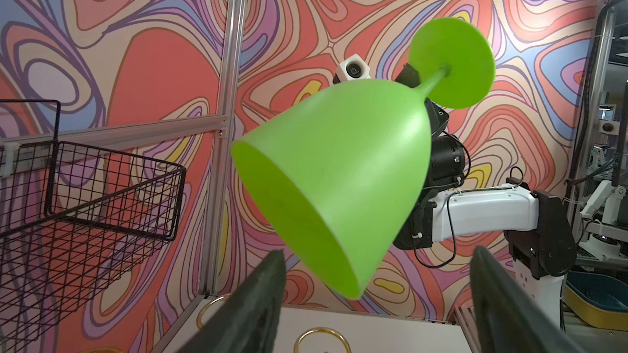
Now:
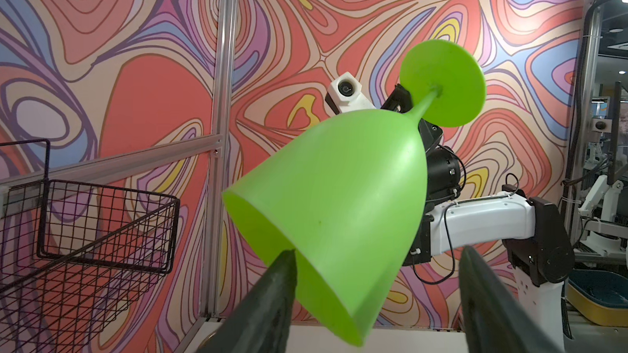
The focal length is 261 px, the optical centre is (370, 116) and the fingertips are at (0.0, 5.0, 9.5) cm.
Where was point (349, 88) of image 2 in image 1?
[357, 70]
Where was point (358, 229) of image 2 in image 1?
[361, 184]
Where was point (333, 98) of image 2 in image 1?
[340, 79]
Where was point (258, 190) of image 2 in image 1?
[267, 139]
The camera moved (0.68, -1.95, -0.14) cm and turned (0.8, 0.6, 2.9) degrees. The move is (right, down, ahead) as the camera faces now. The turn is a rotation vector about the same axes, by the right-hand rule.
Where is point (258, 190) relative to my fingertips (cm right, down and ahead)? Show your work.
Same point in image 1: (267, 139)
Lens distortion: small, but non-square pixels can throw off triangulation
Estimated depth: about 9.8 cm
Right of the camera: about -4.2 cm
Down from the camera: about 2.6 cm
From the fingertips = (right, down, depth) - fingertips = (-4.2, 2.6, 9.8) - (0.0, 5.0, 9.5) = (-4.2, -2.4, 0.3) cm
Would closing now pinch that exact spot? no
